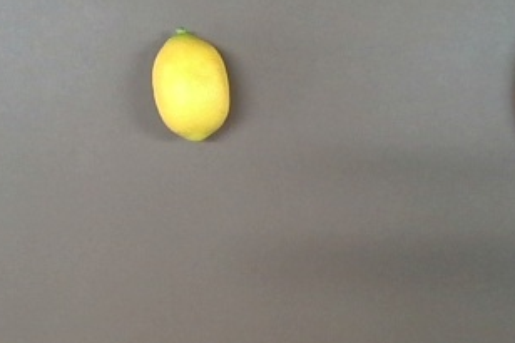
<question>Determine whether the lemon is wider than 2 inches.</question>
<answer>Yes.</answer>
